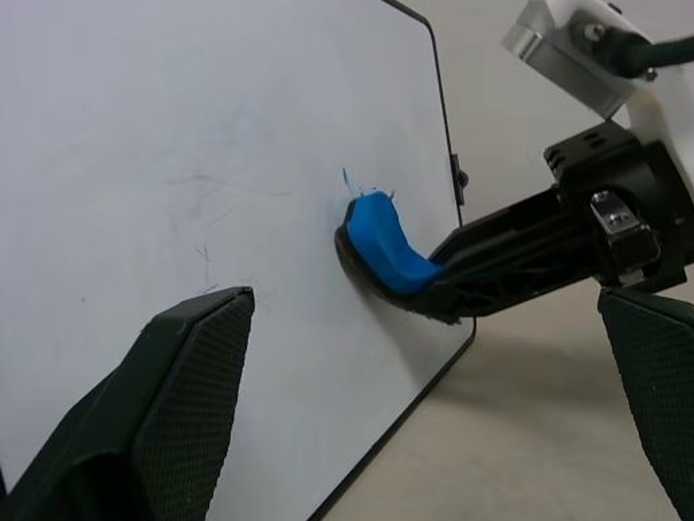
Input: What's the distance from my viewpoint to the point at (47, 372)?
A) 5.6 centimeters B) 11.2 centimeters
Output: B
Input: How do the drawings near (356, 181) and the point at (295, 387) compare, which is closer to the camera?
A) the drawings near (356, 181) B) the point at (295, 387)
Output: B
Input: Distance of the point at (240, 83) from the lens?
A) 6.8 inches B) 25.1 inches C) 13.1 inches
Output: A
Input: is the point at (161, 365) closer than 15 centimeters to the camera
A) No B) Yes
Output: B
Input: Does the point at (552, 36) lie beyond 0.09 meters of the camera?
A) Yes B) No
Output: A
